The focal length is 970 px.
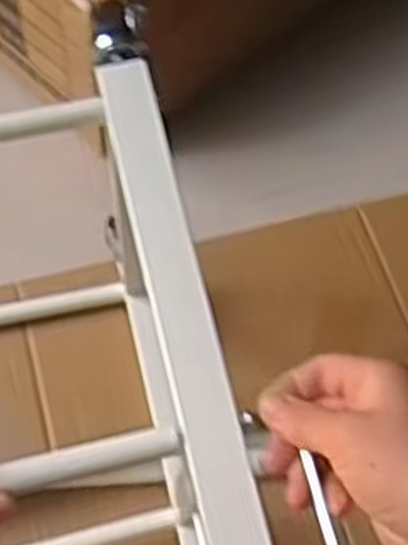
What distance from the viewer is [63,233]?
1012 millimetres

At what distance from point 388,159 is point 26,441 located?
0.67 m

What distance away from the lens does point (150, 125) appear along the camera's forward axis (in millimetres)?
561

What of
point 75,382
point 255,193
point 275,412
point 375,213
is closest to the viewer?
point 275,412

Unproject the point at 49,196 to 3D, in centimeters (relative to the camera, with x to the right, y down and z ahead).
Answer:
(-16.4, -8.2, 103.3)

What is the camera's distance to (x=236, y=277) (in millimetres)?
863

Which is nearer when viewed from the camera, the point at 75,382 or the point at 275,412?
the point at 275,412

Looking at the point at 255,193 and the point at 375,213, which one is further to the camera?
the point at 255,193

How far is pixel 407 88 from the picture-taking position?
4.164ft

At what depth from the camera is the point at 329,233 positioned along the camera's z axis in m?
0.93

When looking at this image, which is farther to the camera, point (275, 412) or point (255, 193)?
point (255, 193)

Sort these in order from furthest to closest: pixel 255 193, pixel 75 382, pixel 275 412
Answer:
pixel 255 193 → pixel 75 382 → pixel 275 412

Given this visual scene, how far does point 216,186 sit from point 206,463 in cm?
75.7

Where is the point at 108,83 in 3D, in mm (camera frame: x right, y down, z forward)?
(-57, -113, 573)

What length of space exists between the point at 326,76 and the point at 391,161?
0.495ft

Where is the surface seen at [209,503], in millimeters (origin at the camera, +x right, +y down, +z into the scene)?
(3, 113, 490)

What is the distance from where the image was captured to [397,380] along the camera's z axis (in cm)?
48.2

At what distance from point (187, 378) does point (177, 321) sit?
0.03m

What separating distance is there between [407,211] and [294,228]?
12.3cm

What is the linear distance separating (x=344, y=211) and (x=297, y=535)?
1.007 ft

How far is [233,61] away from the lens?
1.17 m

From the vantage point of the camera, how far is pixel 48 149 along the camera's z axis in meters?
1.05

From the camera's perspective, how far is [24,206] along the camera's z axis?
103.1 cm
